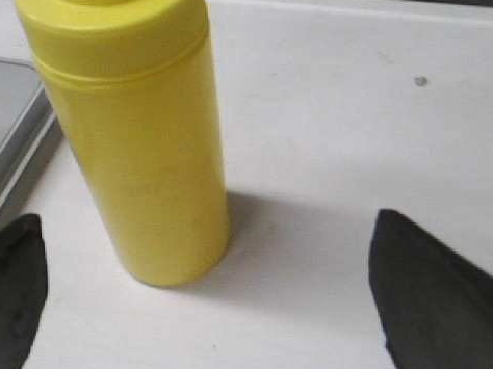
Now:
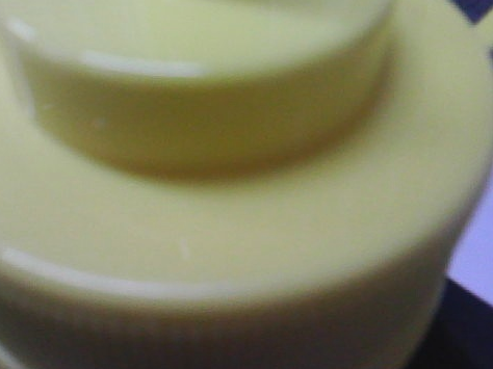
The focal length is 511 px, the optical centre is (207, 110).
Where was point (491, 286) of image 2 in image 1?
[300, 85]
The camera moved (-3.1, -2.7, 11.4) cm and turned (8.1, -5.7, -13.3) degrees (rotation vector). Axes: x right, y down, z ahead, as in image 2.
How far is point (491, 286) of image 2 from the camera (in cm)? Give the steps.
Match in image 1: (300, 85)
Lens distortion: small
Corrected for the turn = (300, 85) rotated by (-8.1, 5.7, 13.3) degrees = (349, 186)
Shift in x = 349 − 491 = -142 px
Pixels from centre = 349 − 207 = 142 px
Depth = (focal length × move right − pixels from centre × move ahead) ÷ shift = (511 × (-3.1) − 142 × 11.4) ÷ (-142) = (-1584.1 − 1618.8) ÷ (-142) = -3202.9 ÷ (-142) = 22.6 cm
